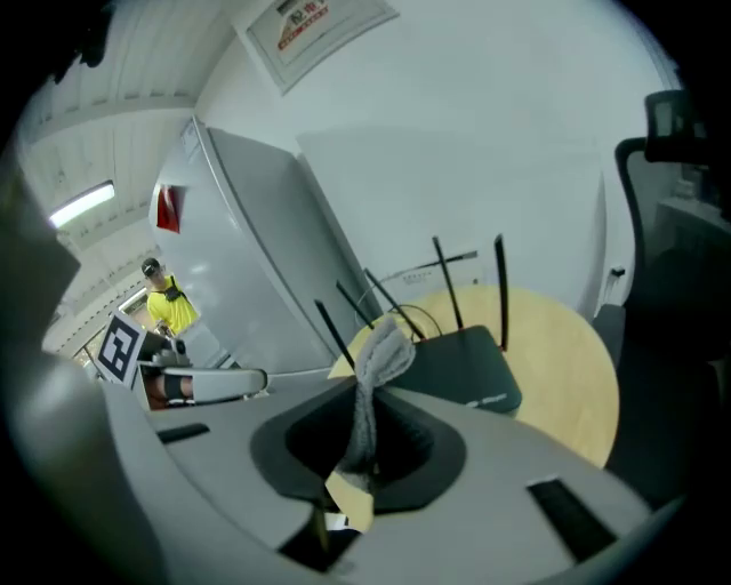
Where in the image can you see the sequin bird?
I can't see the sequin bird here.
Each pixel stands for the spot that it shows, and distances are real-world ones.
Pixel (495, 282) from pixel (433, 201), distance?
roughly 34.0 cm
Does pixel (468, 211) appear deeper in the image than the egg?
I'd need a view that shows the egg, and this one doesn't.
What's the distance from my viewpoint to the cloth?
roughly 10.6 cm
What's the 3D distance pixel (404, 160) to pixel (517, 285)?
roughly 54.7 cm
